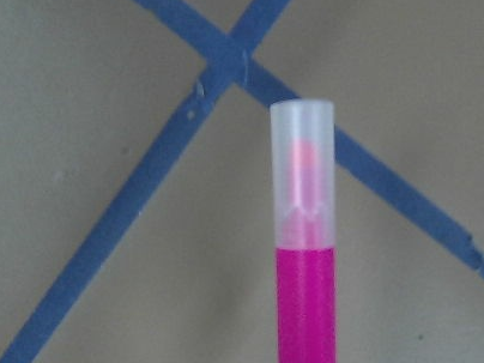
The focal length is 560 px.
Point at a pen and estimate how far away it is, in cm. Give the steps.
Position in the image: (302, 122)
Endpoints: (278, 323), (334, 321)
Size in pixels = sqrt((334 - 278)^2 + (323 - 321)^2) = 56 px
True size ≈ 1.5 cm
Depth = focal length * true size / size in pixels = 560 * 1.5 / 56 = 15.0 cm
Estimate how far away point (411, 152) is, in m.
0.196
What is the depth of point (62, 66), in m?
0.185
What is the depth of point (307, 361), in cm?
14.1
